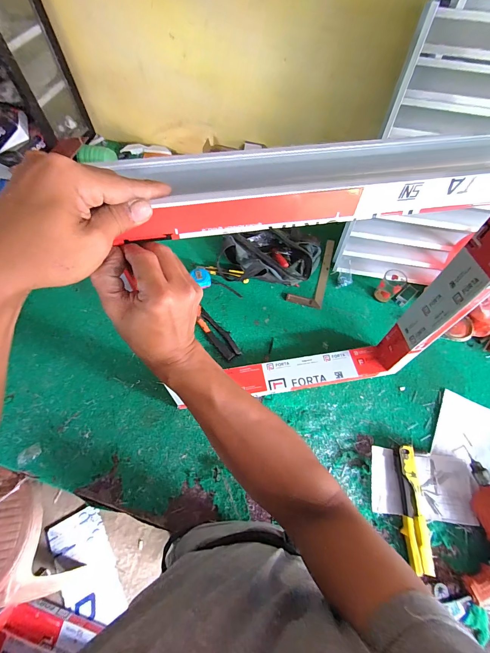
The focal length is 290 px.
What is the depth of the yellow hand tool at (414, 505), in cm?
65.0
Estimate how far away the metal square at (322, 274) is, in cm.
96.9
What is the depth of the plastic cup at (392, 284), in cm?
88.9
